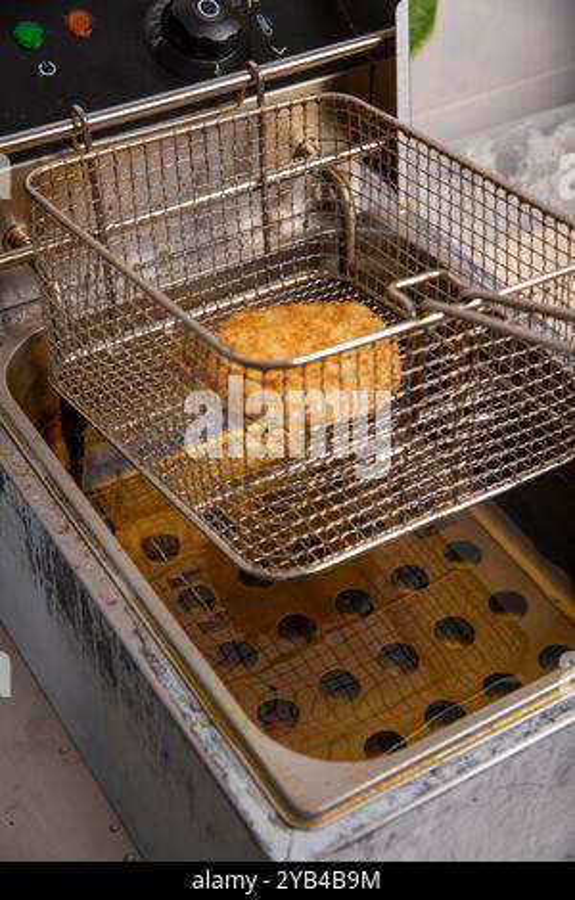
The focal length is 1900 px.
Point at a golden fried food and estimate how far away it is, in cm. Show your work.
Location: (299, 380)
Endpoints: (188, 449), (386, 324)
Apparent size = √((386 − 188)² + (449 − 324)²) = 234 px
True size ≈ 11.0 cm
Distance from the camera = focal length × true size / apparent size = 1900 × 11.0 / 234 = 89.3 cm
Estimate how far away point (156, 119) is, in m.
0.97
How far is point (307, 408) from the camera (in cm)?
85.7
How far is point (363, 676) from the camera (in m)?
0.92
